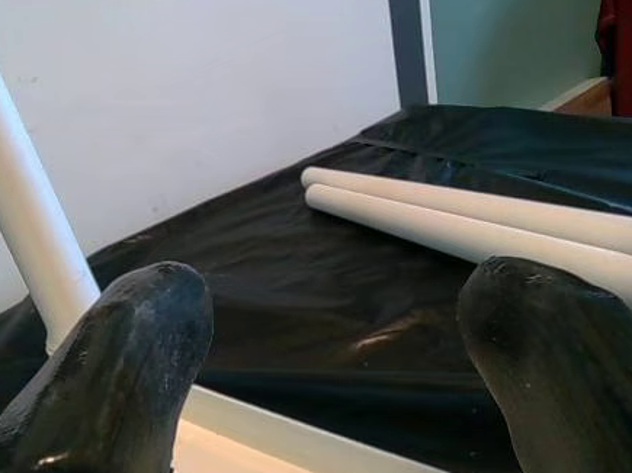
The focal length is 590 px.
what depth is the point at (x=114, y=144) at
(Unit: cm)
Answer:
It's 60.9 centimetres away.
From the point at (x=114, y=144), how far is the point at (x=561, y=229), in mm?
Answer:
About 438 millimetres.
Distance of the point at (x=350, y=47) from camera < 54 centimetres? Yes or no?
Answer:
No
